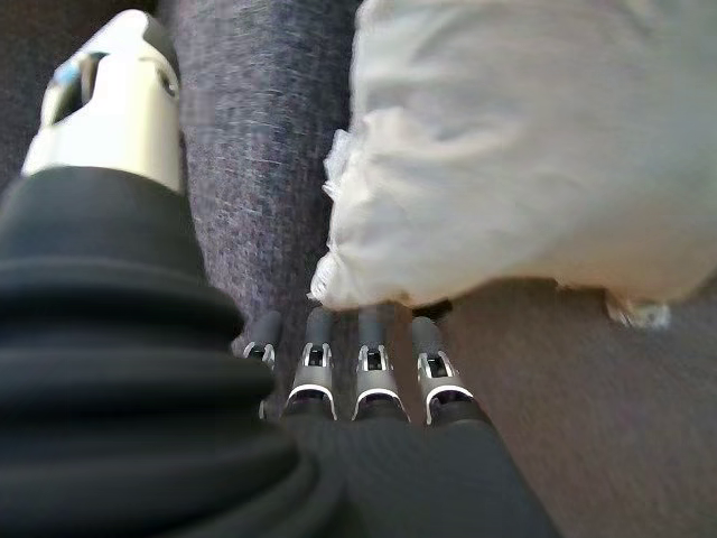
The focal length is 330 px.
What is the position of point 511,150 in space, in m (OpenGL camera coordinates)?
(0.086, 0.058, -0.155)

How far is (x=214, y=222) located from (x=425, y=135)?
0.511 feet

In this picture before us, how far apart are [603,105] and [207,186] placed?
0.757ft

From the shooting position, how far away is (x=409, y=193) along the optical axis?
0.170m

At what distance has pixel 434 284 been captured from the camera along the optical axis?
197mm

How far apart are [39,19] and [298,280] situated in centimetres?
58.3

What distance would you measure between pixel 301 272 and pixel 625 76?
200mm

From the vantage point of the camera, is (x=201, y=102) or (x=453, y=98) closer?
(x=453, y=98)

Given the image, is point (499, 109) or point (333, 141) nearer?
point (499, 109)

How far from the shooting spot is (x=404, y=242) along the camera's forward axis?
0.600 feet

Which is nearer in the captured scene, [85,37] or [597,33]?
[597,33]

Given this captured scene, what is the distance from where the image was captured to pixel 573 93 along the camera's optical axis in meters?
0.144

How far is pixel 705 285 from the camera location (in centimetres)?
28.6

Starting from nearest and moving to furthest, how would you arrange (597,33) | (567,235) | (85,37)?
(597,33) → (567,235) → (85,37)

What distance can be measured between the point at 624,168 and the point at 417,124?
0.366 ft

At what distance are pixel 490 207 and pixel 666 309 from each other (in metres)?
0.291

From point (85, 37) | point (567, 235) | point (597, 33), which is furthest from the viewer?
point (85, 37)

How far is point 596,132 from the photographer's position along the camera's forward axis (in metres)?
0.155

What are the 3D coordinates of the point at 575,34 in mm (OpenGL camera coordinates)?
(100, 98, -131)

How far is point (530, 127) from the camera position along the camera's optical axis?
5.91 inches

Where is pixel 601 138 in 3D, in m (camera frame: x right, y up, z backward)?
(0.131, 0.066, -0.156)

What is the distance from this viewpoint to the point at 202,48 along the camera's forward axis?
0.730 ft

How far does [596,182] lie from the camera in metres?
0.169
